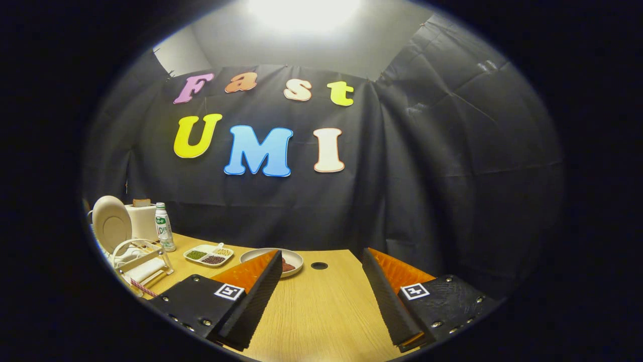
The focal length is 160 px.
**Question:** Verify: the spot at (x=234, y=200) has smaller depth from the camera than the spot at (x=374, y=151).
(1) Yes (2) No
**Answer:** 1

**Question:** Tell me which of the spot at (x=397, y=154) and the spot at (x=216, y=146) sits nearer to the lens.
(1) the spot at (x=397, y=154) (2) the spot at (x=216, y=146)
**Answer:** 2

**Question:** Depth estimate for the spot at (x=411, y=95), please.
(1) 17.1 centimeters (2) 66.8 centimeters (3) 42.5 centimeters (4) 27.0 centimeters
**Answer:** 2

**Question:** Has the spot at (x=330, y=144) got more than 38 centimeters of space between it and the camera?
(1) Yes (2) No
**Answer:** 1

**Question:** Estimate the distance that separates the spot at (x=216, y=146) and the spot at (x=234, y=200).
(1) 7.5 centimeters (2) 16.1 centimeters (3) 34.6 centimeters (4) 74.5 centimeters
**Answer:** 3

